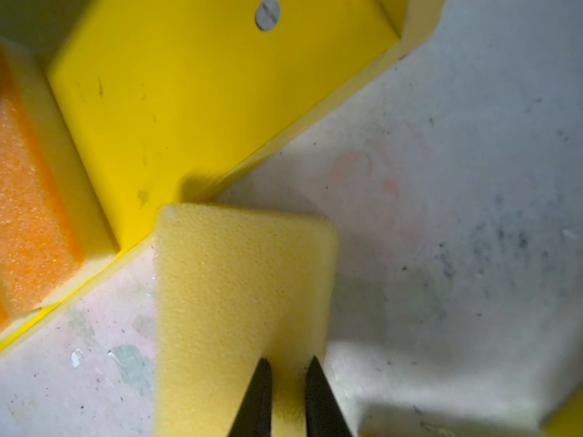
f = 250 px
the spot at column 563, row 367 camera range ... 8.2cm.
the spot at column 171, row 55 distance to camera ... 10.4cm.
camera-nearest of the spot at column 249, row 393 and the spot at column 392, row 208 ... The spot at column 249, row 393.
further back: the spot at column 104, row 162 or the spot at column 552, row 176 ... The spot at column 104, row 162.
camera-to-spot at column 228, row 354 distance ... 8.4cm.
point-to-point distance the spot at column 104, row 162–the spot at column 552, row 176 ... 18.2cm.
